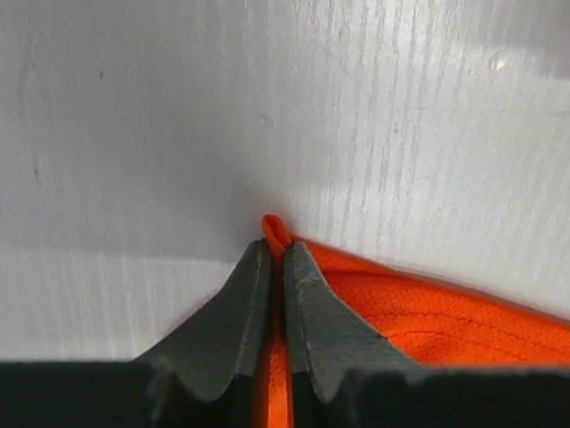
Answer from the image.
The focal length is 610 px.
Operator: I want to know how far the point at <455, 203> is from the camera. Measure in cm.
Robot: 15.1 cm.
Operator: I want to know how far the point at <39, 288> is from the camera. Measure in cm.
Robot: 15.2 cm.
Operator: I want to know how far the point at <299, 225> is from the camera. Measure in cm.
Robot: 15.0 cm.
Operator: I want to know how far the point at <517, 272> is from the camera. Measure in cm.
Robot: 16.3 cm.
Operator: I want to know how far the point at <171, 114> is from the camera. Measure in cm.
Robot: 13.3 cm.
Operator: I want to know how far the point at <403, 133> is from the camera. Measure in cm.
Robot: 14.0 cm.
